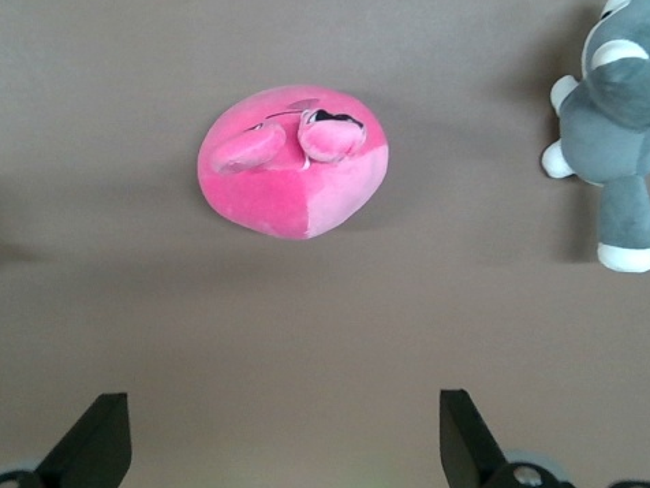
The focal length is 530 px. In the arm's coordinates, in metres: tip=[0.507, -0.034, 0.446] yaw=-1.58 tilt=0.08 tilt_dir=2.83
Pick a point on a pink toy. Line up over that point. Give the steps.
Pink toy: pixel (294, 157)
Going straight down, the gripper lands at: (312, 206)
Offset right in the picture ≈ -0.014 m
Offset up in the picture ≈ 0.046 m
Picture right, in the arm's axes = (cos(yaw), sin(yaw)) = (cos(-1.58), sin(-1.58)) = (-0.009, -1.000)
Picture up, in the arm's axes = (-sin(yaw), cos(yaw)) = (1.000, -0.009)
Move = offset right × picture right + offset up × picture up = -0.014 × (-0.009, -1.000) + 0.046 × (1.000, -0.009) = (0.046, 0.014) m
Target = tip + move = (0.507, -0.034) + (0.046, 0.014) = (0.553, -0.020) m
Distance to move = √(0.046² + 0.014²) = 0.048 m
Lined up before moving (within 0.02 m)? 0.048 ≥ 0.02, so no
